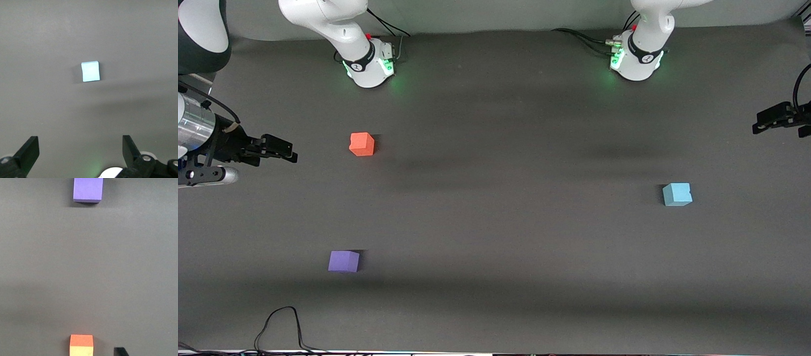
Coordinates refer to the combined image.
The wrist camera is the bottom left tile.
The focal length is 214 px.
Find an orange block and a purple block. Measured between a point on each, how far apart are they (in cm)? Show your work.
Orange block: at (81, 351), depth ≈ 55.3 cm
Purple block: at (87, 184), depth ≈ 45.5 cm
Offset across the image ≈ 38.9 cm
Depth offset = 55.3 - 45.5 = 9.8 cm
Straight-line distance = sqrt(offset across the image^2 + depth offset^2) = sqrt(38.9^2 + 9.8^2) = 40.1 cm
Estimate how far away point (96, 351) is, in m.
0.607
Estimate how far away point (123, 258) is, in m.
0.539
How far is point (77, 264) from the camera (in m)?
0.554
